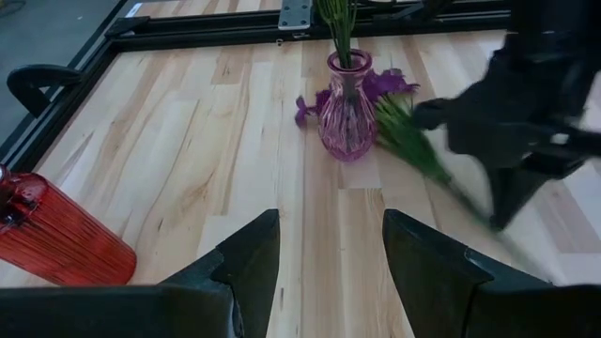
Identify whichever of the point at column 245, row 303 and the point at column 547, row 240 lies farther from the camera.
the point at column 547, row 240

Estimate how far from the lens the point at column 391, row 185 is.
0.306 metres

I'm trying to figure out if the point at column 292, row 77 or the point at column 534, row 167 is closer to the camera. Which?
the point at column 534, row 167

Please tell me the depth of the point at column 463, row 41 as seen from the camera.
0.454 metres

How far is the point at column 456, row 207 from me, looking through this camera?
0.285 metres

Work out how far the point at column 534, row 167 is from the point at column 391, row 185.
0.120 metres

